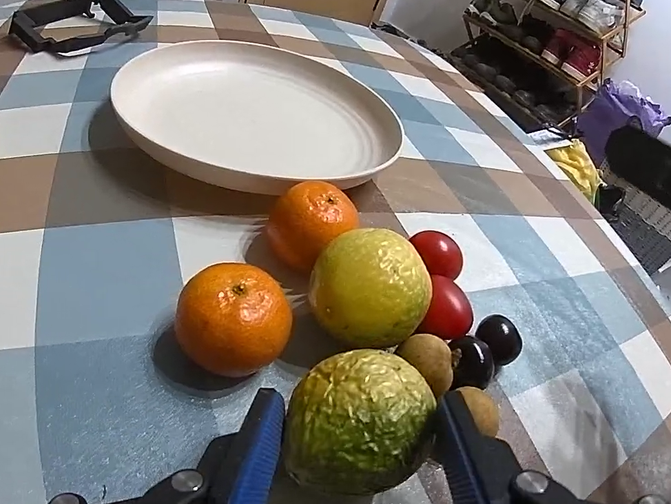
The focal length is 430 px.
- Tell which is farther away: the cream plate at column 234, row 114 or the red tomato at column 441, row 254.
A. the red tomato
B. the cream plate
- B. the cream plate
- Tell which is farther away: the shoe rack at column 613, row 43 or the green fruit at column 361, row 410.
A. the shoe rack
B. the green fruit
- A. the shoe rack
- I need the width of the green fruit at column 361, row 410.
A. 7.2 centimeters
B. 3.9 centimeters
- B. 3.9 centimeters
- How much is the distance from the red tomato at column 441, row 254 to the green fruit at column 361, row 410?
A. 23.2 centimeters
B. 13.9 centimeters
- B. 13.9 centimeters
